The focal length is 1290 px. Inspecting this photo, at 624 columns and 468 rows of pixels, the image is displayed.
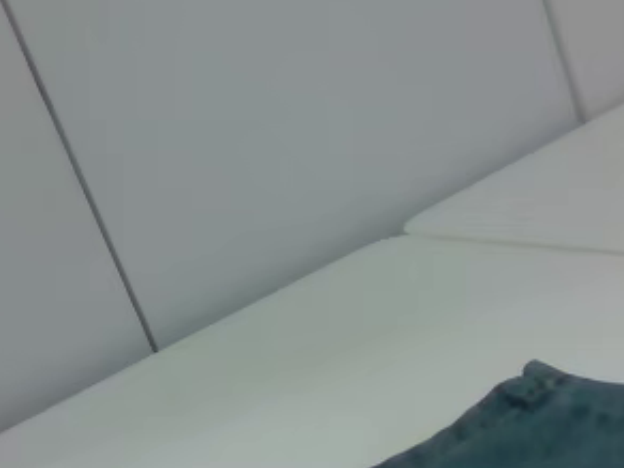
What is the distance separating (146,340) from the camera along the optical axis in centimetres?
89.8

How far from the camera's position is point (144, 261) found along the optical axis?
2.916 feet

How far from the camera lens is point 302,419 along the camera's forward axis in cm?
68.1

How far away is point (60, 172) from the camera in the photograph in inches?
33.59

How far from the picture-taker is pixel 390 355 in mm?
723

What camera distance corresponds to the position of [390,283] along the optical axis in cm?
84.9

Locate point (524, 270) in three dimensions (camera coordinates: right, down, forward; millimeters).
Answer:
(124, 22, 775)

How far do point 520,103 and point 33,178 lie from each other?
381 millimetres

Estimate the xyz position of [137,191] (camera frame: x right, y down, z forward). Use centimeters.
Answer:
(-11.9, -2.9, 87.9)

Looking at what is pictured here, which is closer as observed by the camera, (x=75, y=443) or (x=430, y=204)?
(x=75, y=443)

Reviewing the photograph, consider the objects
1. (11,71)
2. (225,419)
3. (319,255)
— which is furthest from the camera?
(319,255)

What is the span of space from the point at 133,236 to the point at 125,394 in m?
0.116

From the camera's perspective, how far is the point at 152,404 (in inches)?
31.15

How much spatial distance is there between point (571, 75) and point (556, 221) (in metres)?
0.220

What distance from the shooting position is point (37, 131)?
842 mm

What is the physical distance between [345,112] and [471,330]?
27.1 cm

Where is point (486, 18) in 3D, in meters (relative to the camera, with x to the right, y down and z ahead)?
(0.127, -0.159, 0.980)

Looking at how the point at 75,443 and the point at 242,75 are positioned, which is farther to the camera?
the point at 242,75

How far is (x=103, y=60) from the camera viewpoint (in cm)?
85.5

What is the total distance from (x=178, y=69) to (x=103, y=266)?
14.3 centimetres

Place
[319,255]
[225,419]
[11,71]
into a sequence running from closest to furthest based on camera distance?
[225,419]
[11,71]
[319,255]

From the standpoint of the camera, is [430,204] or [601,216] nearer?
[601,216]

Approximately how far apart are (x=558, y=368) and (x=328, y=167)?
349 millimetres
